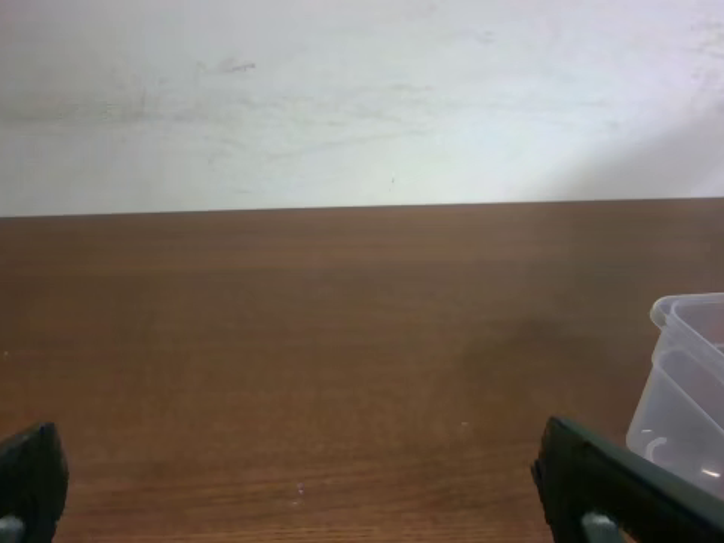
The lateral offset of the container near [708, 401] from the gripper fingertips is eight inches right.
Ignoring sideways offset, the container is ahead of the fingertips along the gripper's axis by four inches.
